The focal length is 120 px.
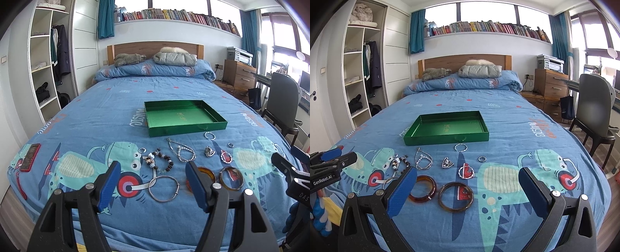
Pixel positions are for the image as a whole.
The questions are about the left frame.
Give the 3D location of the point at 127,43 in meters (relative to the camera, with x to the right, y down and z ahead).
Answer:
(-0.420, -1.379, 1.489)

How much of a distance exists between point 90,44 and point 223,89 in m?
2.19

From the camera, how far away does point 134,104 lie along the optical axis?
591 millimetres

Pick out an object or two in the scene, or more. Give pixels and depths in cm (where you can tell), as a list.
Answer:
- beaded bracelet (170, 164)
- empty green tray (186, 129): 37.5 cm
- red phone (30, 157)
- silver bangle (164, 176)

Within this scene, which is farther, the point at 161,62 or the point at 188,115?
the point at 161,62

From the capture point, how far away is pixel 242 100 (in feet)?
5.14

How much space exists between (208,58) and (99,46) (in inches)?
74.18

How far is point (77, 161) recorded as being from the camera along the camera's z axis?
0.30 m

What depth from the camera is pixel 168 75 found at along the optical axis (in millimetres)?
1328

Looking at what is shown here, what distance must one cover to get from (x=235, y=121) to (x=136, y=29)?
194.0 centimetres

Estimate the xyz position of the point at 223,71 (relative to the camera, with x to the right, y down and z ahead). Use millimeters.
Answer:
(1263, -1079, 1691)

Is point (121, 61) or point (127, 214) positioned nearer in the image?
point (127, 214)

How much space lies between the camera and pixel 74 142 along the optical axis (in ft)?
1.19

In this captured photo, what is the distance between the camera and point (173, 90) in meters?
0.82

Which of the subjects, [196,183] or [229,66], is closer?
[196,183]

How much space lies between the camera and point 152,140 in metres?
0.37

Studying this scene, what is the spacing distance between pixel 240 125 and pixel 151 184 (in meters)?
0.46

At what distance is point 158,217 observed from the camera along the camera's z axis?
0.19 metres
